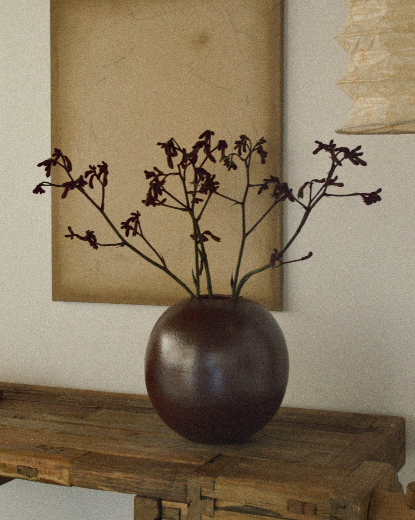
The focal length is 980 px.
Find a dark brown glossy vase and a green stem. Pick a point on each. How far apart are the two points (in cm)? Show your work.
Dark brown glossy vase: at (216, 368), depth ~ 174.2 cm
Green stem: at (243, 226), depth ~ 190.9 cm
Gap across the image ~ 26.4 cm
Depth gap = 190.9 - 174.2 = 16.7 cm
Straight-line distance = sqrt(gap across the image**2 + depth gap**2) = sqrt(26.4**2 + 16.7**2) = 31.2 cm
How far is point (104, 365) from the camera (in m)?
2.244
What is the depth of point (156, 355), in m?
1.795
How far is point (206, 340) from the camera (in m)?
1.750
